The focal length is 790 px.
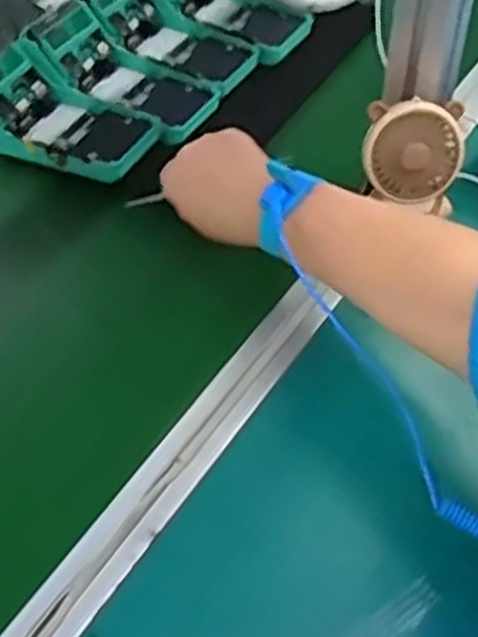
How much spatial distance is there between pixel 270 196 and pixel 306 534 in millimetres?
213

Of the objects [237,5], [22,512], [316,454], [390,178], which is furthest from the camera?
[237,5]

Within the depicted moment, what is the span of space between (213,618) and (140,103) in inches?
18.46

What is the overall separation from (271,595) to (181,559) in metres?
0.057

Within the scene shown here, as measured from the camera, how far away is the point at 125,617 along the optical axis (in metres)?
0.440

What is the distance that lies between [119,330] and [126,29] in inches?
11.07

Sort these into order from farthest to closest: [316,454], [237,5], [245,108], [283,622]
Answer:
[245,108]
[237,5]
[316,454]
[283,622]

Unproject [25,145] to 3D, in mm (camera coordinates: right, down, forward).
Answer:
(-177, -143, 669)

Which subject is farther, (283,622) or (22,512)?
(22,512)

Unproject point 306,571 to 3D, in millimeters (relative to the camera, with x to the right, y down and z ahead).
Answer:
(39, 146, 448)

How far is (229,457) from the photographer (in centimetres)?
49.9

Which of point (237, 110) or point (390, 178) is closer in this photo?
point (390, 178)

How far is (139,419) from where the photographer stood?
78.6 centimetres

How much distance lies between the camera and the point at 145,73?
744 millimetres

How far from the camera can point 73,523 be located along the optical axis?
2.433 ft

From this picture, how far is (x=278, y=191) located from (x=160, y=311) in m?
0.302

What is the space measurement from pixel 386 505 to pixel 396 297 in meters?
0.123

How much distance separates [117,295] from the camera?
78.4 centimetres

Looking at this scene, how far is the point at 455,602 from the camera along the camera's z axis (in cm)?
43.5

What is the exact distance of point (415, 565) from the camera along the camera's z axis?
445mm

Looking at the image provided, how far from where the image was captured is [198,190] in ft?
1.901

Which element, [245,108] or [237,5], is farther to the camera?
[245,108]

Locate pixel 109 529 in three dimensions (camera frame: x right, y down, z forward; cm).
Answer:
(-8.0, 13.0, 48.0)
